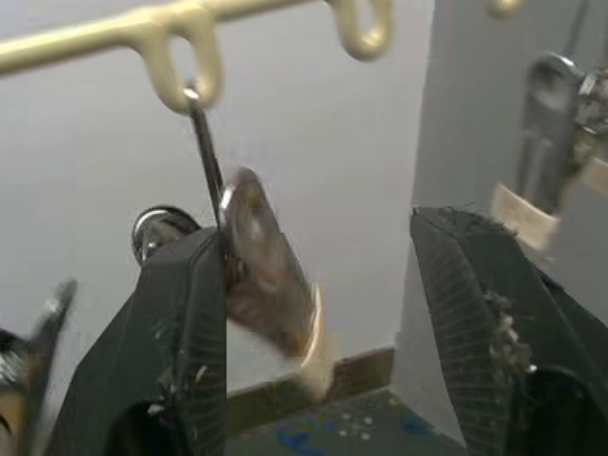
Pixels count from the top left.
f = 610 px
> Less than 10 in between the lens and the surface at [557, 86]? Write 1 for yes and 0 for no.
1
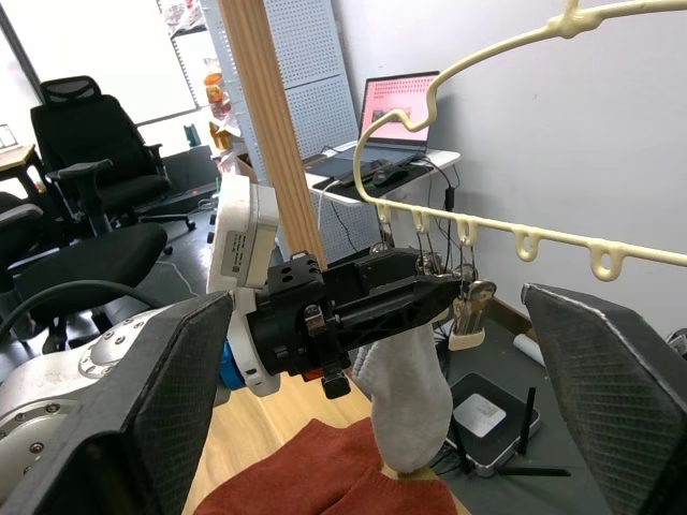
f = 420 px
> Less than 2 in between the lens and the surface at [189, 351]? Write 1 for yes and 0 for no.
0
